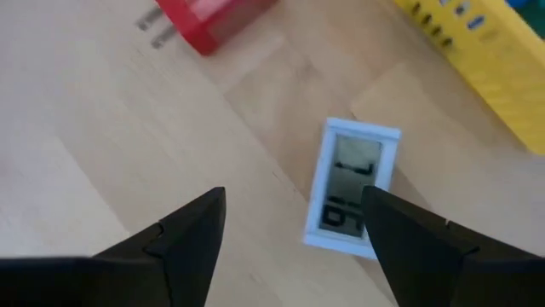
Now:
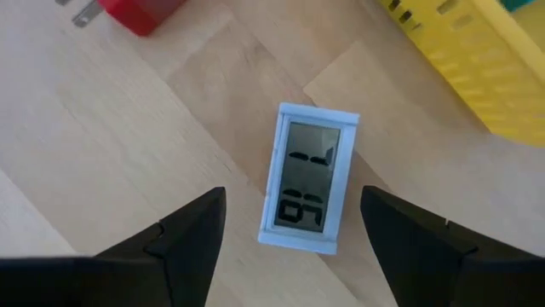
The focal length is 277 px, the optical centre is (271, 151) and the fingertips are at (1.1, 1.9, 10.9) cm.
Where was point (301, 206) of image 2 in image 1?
[344, 213]
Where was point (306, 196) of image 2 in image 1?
[350, 204]
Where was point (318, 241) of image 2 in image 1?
[356, 245]
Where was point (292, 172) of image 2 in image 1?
[337, 181]
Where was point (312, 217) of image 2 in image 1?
[354, 222]
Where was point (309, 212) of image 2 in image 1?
[351, 218]
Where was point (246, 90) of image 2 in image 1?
[295, 105]
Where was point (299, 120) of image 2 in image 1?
[344, 134]
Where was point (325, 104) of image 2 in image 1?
[369, 119]
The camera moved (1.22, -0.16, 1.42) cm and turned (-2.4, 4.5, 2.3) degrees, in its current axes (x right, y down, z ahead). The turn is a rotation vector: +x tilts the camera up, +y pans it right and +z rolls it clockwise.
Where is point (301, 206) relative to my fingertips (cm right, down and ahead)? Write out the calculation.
In image 1: (344, 213)
Lens distortion: small
Corrected for the turn = (344, 213) rotated by (2.4, -4.5, -2.3) degrees = (323, 197)
Shift in x = 323 - 301 = 22 px
Pixels from centre = 323 - 271 = 52 px
Depth = (focal length * move right - pixels from centre * move ahead) / shift = (277 * 1.22 - 52 * 1.42) / 22 = (337.94 - 73.84) / 22 = 264.1 / 22 = 12.0 cm
Right of the camera = (x - centre x) * depth / focal length = (301 - 271) * 12.0 / 277 = 1.3 cm
Down from the camera = (y - centre y) * depth / focal length = (206 - 151) * 12.0 / 277 = 2.4 cm
Offset = (right, down, depth) - fingertips = (1.3, 2.4, 12.0) - (1.1, 1.9, 10.9) = (0.2, 0.5, 1.1) cm
Between the fingers? maybe
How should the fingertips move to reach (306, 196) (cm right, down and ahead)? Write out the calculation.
In image 1: (350, 204)
Lens distortion: small
Corrected for the turn = (350, 204) rotated by (2.4, -4.5, -2.3) degrees = (328, 188)
Shift in x = 328 - 306 = 22 px
Pixels from centre = 328 - 271 = 57 px
Depth = (focal length * move right - pixels from centre * move ahead) / shift = (277 * 1.22 - 57 * 1.42) / 22 = (337.94 - 80.94) / 22 = 257 / 22 = 11.7 cm
Right of the camera = (x - centre x) * depth / focal length = (306 - 271) * 11.7 / 277 = 1.5 cm
Down from the camera = (y - centre y) * depth / focal length = (196 - 151) * 11.7 / 277 = 1.9 cm
Offset = (right, down, depth) - fingertips = (1.5, 1.9, 11.7) - (1.1, 1.9, 10.9) = (0.4, 0.0, 0.8) cm
Between the fingers? maybe
